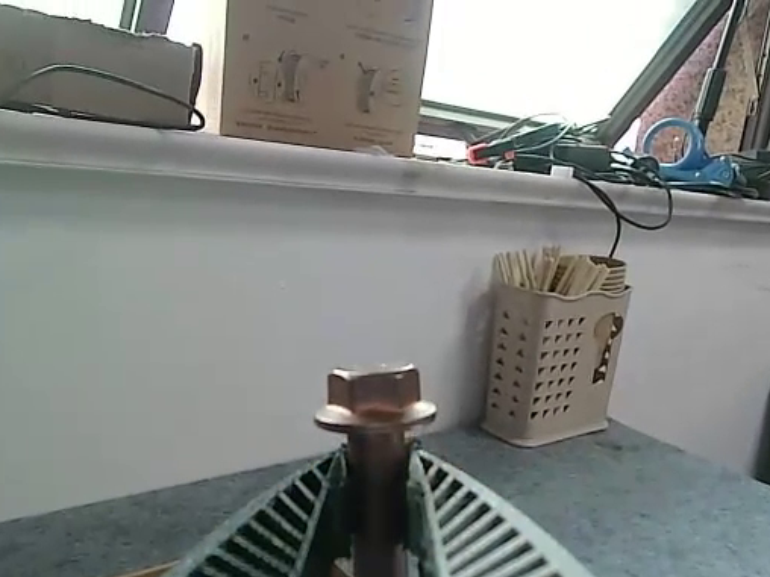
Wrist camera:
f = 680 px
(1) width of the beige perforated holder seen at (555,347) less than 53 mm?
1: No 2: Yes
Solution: 1: No
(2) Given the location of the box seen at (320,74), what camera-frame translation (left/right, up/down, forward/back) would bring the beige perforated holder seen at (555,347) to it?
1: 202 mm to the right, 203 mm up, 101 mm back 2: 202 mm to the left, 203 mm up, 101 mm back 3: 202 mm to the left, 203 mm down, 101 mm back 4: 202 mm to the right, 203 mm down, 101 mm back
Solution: 2: 202 mm to the left, 203 mm up, 101 mm back
